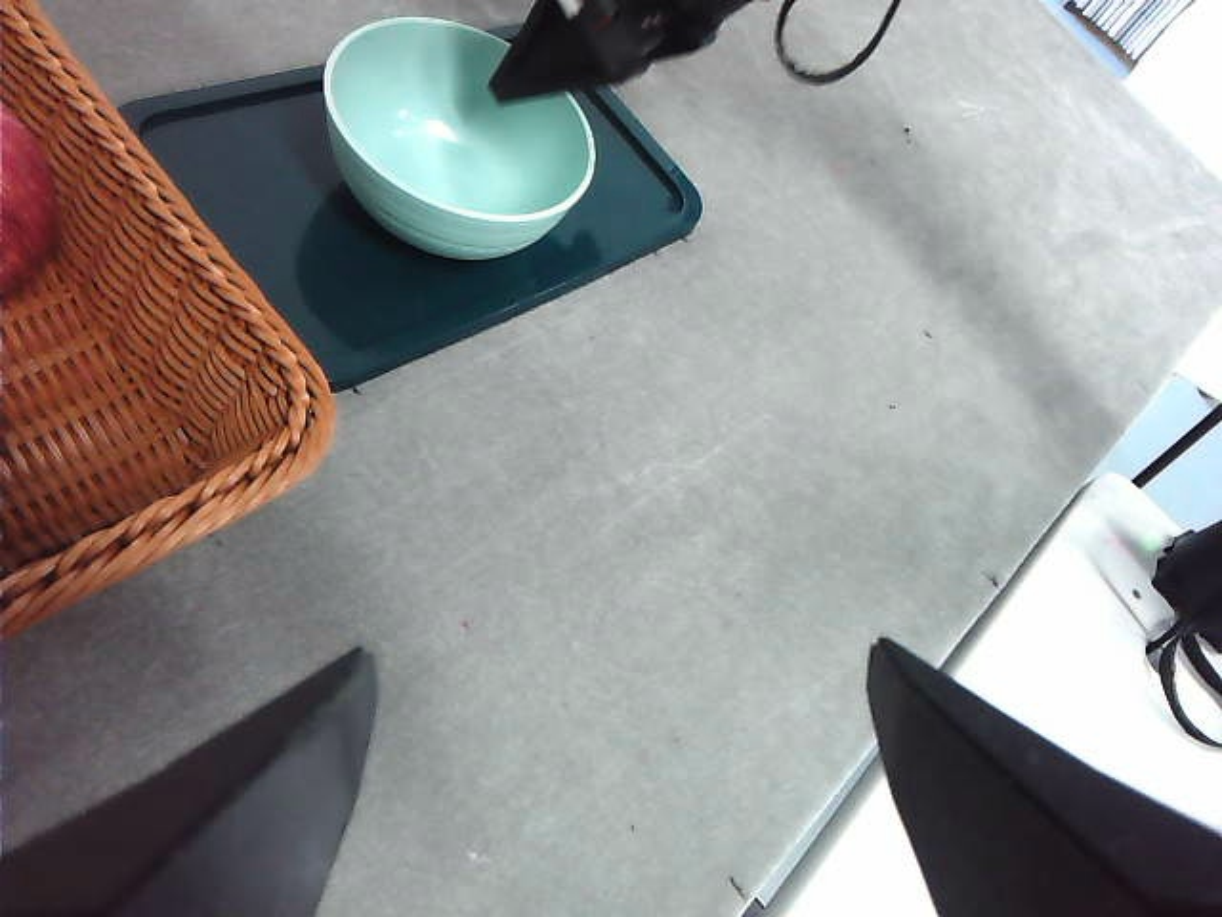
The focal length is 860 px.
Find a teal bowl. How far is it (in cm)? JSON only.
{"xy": [464, 172], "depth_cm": 44.2}
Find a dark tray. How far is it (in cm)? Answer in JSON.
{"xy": [371, 304], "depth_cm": 38.3}
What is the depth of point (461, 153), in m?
0.444
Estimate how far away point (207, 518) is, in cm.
25.7
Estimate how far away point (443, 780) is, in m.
0.305
